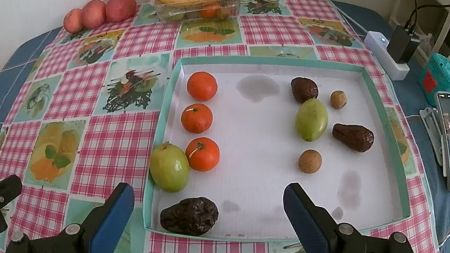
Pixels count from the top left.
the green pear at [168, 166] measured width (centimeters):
3.8
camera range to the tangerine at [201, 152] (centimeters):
20.9
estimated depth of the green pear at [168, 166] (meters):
0.192
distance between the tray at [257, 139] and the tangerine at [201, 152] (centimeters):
7.3
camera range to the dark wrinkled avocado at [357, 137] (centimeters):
19.9
